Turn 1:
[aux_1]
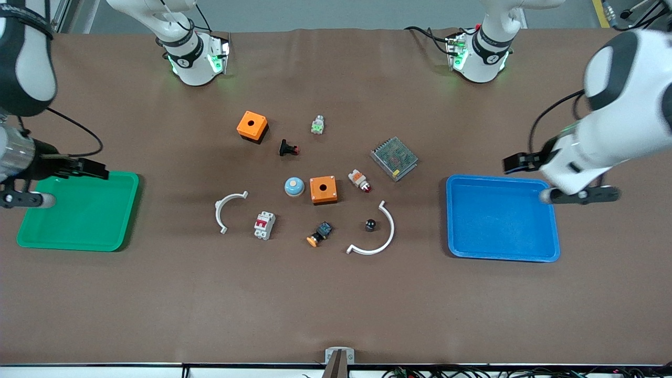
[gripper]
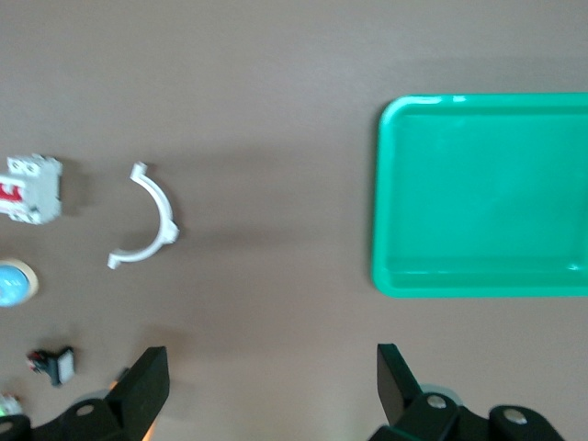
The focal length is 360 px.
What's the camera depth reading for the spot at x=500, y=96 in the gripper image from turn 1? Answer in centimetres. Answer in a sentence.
It's roughly 41.0 cm from the lens.
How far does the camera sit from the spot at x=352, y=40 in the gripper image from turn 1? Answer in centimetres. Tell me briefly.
Estimated at 41.8 cm.
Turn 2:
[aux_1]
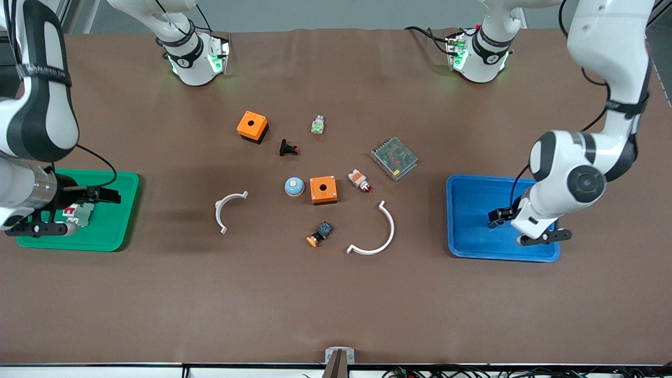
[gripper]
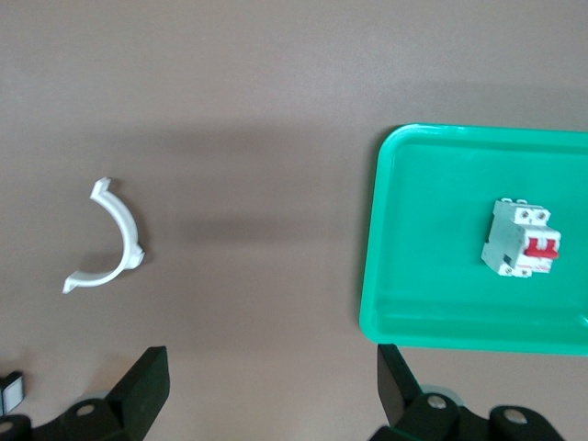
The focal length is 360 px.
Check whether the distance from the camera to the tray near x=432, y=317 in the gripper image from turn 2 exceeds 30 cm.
Yep.
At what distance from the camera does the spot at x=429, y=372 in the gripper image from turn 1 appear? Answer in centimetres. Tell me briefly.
55.2 cm or so.
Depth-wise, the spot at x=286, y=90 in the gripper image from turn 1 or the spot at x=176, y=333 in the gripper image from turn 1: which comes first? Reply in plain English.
The spot at x=286, y=90 in the gripper image from turn 1, by the look of it.
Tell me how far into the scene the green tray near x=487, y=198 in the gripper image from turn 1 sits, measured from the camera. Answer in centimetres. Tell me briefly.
Approximately 47.0 cm.
